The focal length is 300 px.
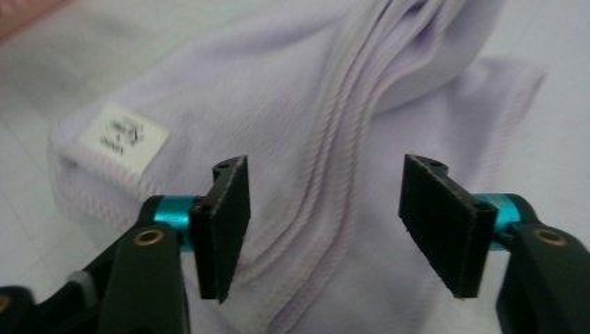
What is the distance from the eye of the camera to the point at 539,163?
0.466 feet

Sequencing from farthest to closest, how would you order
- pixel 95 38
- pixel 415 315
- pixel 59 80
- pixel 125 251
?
pixel 95 38, pixel 59 80, pixel 415 315, pixel 125 251

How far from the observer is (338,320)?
0.393 ft

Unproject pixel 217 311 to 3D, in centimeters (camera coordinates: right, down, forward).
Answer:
(-2.9, 5.5, 11.4)

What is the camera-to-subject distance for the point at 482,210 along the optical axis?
0.066 metres

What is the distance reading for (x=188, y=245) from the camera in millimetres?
75

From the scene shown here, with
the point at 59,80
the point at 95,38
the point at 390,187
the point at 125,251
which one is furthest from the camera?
the point at 95,38

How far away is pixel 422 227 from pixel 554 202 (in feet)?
0.292

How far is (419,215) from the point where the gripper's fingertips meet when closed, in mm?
38

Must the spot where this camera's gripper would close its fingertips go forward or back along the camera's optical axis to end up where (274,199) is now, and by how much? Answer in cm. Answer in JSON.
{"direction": "forward", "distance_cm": 2.2}

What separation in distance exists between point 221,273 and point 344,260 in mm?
70

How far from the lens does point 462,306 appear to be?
0.116 metres

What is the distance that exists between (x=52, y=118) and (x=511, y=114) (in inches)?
11.81

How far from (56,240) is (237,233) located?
139 mm

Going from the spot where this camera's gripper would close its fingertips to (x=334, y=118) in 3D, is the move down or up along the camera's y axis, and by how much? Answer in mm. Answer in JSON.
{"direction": "up", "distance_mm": 27}

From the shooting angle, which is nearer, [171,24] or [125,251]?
[125,251]

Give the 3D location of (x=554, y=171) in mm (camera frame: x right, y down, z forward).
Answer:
(120, 2, 139)

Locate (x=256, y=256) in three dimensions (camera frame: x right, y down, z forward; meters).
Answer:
(-0.014, 0.034, 0.115)

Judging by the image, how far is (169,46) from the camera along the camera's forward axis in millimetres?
248

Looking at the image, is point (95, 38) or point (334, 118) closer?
point (334, 118)

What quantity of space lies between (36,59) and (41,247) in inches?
8.05

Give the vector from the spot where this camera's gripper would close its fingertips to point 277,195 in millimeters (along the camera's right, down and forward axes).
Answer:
(-16, 6, 23)

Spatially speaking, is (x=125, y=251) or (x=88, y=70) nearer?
(x=125, y=251)

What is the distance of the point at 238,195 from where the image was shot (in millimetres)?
87

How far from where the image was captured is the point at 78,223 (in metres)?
0.166

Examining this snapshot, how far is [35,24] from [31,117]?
157mm

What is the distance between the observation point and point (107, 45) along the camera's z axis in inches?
10.46
